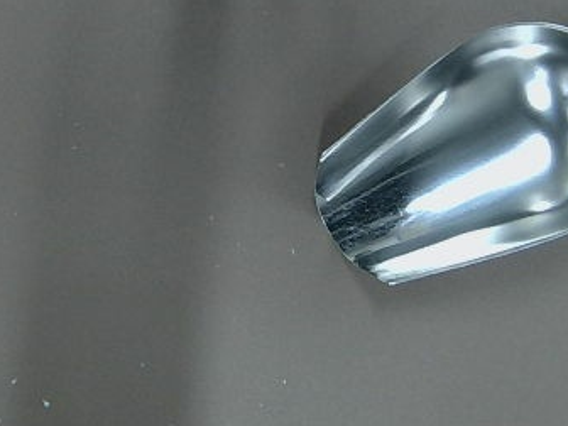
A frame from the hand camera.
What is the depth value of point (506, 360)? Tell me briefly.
39.1 cm from the camera.
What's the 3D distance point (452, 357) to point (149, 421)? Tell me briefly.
About 15.0 cm apart.
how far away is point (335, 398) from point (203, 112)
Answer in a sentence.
My estimate is 15.3 cm.
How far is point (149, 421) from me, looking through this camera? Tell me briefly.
Maybe 38.8 cm.
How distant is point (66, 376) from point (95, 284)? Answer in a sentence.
The distance is about 4.7 cm.
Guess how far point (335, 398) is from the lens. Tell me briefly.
39.0 cm from the camera.
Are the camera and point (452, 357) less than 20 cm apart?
nope
